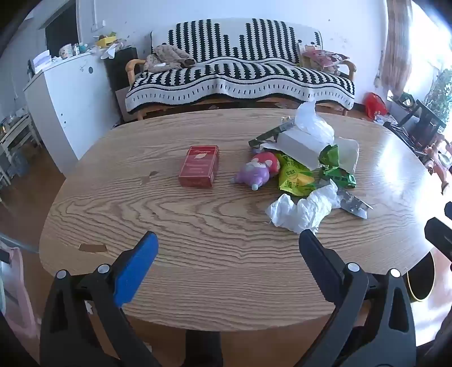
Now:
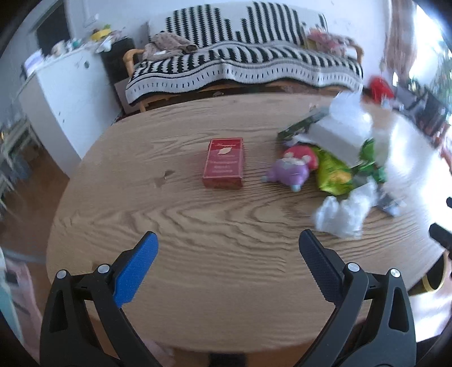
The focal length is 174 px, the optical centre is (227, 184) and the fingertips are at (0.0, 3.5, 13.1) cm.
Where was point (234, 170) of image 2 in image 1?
[205, 172]
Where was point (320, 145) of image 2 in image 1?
[284, 151]
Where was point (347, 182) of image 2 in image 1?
[308, 184]
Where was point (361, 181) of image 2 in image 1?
[323, 184]
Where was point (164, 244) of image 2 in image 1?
[142, 229]
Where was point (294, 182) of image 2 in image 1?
[254, 182]
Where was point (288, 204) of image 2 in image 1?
[251, 202]
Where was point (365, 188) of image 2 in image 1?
[325, 189]
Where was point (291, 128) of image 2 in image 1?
[260, 137]
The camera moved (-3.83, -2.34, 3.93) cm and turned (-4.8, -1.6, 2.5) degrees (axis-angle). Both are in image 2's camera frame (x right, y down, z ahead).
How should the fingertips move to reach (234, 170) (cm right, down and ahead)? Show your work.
Same point in image 1: (205, 172)
Lens distortion: small
Corrected for the turn = (205, 172) rotated by (4.8, 1.6, -2.5) degrees = (209, 158)
Shift in x = 209 − 234 = -25 px
Pixels from centre = 209 − 227 = -18 px
Depth = (focal length × move right − pixels from centre × move ahead) / shift = (174 × (-3.83) − (-18) × 3.93) / (-25) = (-666.42 − (-70.74)) / (-25) = -595.68 / (-25) = 23.8 cm
Right of the camera = (x − centre x) × depth / focal length = (234 − 227) × 23.8 / 174 = 1.0 cm
Down from the camera = (y − centre y) × depth / focal length = (170 − 184) × 23.8 / 174 = -1.9 cm
From the fingertips = (right, down, depth) − fingertips = (1.0, -1.9, 23.8) − (0.0, 3.5, 13.1) = (1.0, -5.4, 10.7) cm
Between the fingers? no
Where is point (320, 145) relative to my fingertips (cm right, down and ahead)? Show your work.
Same point in image 1: (284, 151)
Lens distortion: too large to triangulate
Depth by eye ≈ 23.4 cm
Right of the camera ≈ 14.3 cm
Down from the camera ≈ -5.9 cm
From the fingertips = (right, down, depth) − fingertips = (14.3, -5.9, 23.4) − (0.0, 3.5, 13.1) = (14.3, -9.4, 10.3) cm
Between the fingers? no
